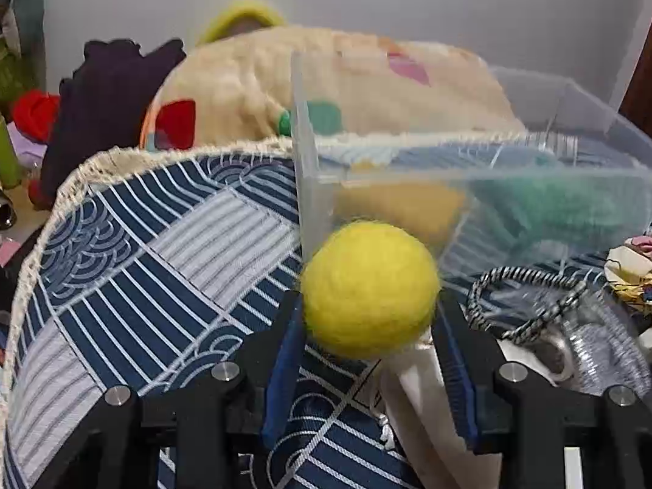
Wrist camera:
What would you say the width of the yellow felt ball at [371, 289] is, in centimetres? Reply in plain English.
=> The yellow felt ball at [371, 289] is approximately 4.4 centimetres in width.
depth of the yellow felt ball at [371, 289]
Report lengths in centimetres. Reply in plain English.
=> Measured from the camera, the yellow felt ball at [371, 289] is 10.6 centimetres away.
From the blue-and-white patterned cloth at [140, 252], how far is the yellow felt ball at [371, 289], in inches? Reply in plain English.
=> In the real scene, the blue-and-white patterned cloth at [140, 252] and the yellow felt ball at [371, 289] are separated by 6.4 inches, point to point.
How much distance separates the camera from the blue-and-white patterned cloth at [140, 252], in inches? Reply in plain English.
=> The blue-and-white patterned cloth at [140, 252] sits 7.6 inches from the camera.
